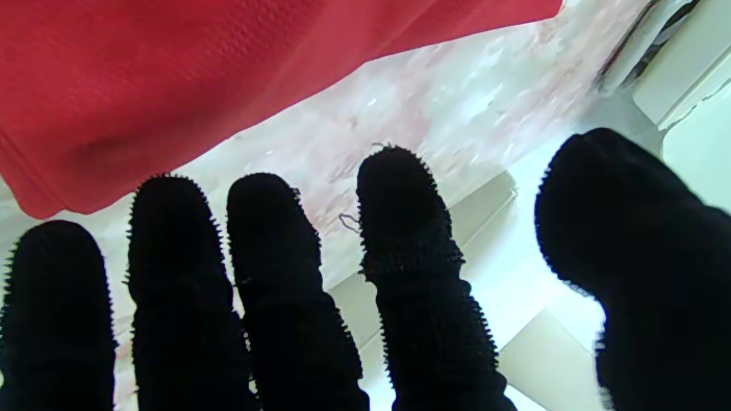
**what's the gap in depth from the surface at column 168, row 113 to the surface at column 425, row 98
Report lengths in cm.**
Close to 19.9 cm.

**For the log: distance between the surface at column 185, row 307 and the surface at column 423, row 350 in cm?**
I'd say 4.4 cm.

**What's the as-the-crow-flies distance from the surface at column 168, row 113 to the surface at column 591, row 320 in cm?**
Straight line: 52.4 cm.

**Report the depth value at the surface at column 423, row 350. Report lengths in cm.**
10.5 cm or so.

**Along the camera's depth axis, how much farther is the surface at column 591, row 320 than the surface at column 360, row 310 in cm?**
Around 8.1 cm, I think.

**From where this photo was taken, how far away is the surface at column 185, row 307 in cm?**
It's roughly 9.8 cm from the lens.

**The surface at column 121, row 62 is how far from the camera in cm?**
About 11.2 cm.

